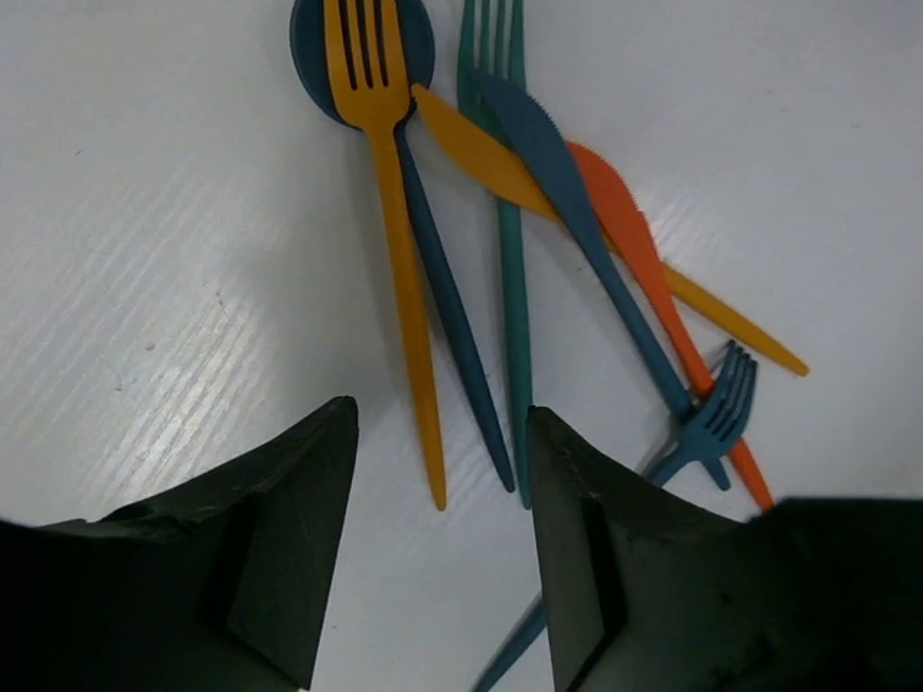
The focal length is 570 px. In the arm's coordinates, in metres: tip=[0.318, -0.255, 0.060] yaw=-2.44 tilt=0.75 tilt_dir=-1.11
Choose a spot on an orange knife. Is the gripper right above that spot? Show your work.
Orange knife: pixel (633, 247)
Spot straight below the gripper: (417, 382)
Offset right in the image ≈ 0.072 m
Offset up in the image ≈ 0.045 m
Image right, in the arm's axes = (cos(yaw), sin(yaw)) = (cos(-2.44), sin(-2.44)) = (-0.764, -0.645)
Image up, in the arm's axes = (-sin(yaw), cos(yaw)) = (0.645, -0.764)
Move = offset right · image right + offset up · image up = 0.072 · (-0.764, -0.645) + 0.045 · (0.645, -0.764) = (-0.026, -0.081) m
New position = tip + move = (0.318, -0.255) + (-0.026, -0.081) = (0.292, -0.336) m
Length of the move = √((-0.026)² + (-0.081)²) = 0.085 m
Lined up (within 0.02 m)? 0.085 ≥ 0.02, so no
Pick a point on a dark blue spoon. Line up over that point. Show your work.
Dark blue spoon: pixel (450, 332)
Spot straight below the gripper: (417, 382)
Offset right in the image ≈ 0.011 m
Offset up in the image ≈ 0.017 m
Image right, in the arm's axes = (cos(yaw), sin(yaw)) = (cos(-2.44), sin(-2.44)) = (-0.764, -0.645)
Image up, in the arm's axes = (-sin(yaw), cos(yaw)) = (0.645, -0.764)
Move = offset right · image right + offset up · image up = 0.011 · (-0.764, -0.645) + 0.017 · (0.645, -0.764) = (0.003, -0.020) m
New position = tip + move = (0.318, -0.255) + (0.003, -0.020) = (0.321, -0.275) m
Length of the move = √(0.003² + (-0.020)²) = 0.02022 m
Already lined up (within 0.02 m)? 0.02022 ≥ 0.02, so no
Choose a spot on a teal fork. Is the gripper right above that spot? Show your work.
Teal fork: pixel (508, 289)
Spot straight below the gripper: (417, 382)
Offset right in the image ≈ 0.031 m
Offset up in the image ≈ 0.030 m
Image right, in the arm's axes = (cos(yaw), sin(yaw)) = (cos(-2.44), sin(-2.44)) = (-0.764, -0.645)
Image up, in the arm's axes = (-sin(yaw), cos(yaw)) = (0.645, -0.764)
Move = offset right · image right + offset up · image up = 0.031 · (-0.764, -0.645) + 0.030 · (0.645, -0.764) = (-0.004, -0.043) m
New position = tip + move = (0.318, -0.255) + (-0.004, -0.043) = (0.314, -0.298) m
Length of the move = √((-0.004)² + (-0.043)²) = 0.043 m
Lined up (within 0.02 m)? 0.043 ≥ 0.02, so no
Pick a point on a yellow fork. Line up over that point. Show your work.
Yellow fork: pixel (392, 218)
Spot straight below the gripper: (417, 382)
Offset right in the image ≈ -0.008 m
Offset up in the image ≈ 0.053 m
Image right, in the arm's axes = (cos(yaw), sin(yaw)) = (cos(-2.44), sin(-2.44)) = (-0.764, -0.645)
Image up, in the arm's axes = (-sin(yaw), cos(yaw)) = (0.645, -0.764)
Move = offset right · image right + offset up · image up = -0.008 · (-0.764, -0.645) + 0.053 · (0.645, -0.764) = (0.040, -0.035) m
New position = tip + move = (0.318, -0.255) + (0.040, -0.035) = (0.358, -0.290) m
Length of the move = √(0.040² + (-0.035)²) = 0.053 m
Already lined up (within 0.02 m)? 0.053 ≥ 0.02, so no
